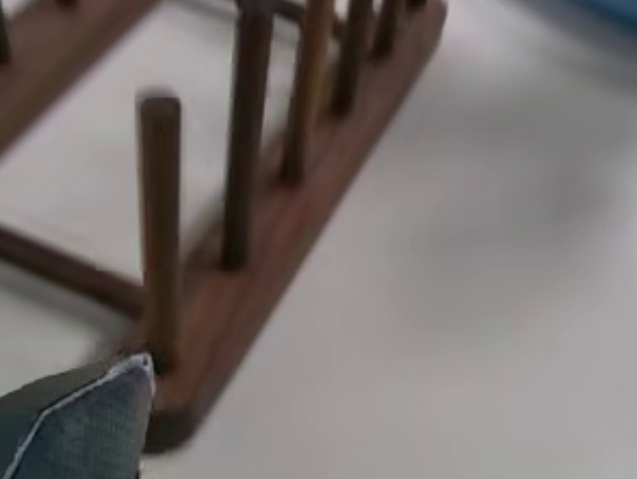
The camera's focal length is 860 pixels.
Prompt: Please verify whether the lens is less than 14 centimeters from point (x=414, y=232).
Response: No.

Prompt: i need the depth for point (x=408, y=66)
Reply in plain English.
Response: Somewhere near 30 centimeters.

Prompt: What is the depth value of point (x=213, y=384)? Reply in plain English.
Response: Depth: 20 centimeters.

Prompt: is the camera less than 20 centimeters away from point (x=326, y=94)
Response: No.

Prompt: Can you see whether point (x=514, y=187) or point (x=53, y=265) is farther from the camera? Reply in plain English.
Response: I'd go with point (x=514, y=187).

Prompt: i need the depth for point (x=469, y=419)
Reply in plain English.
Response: Roughly 22 centimeters.

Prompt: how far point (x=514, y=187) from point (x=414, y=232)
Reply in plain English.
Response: Straight line: 4 centimeters.

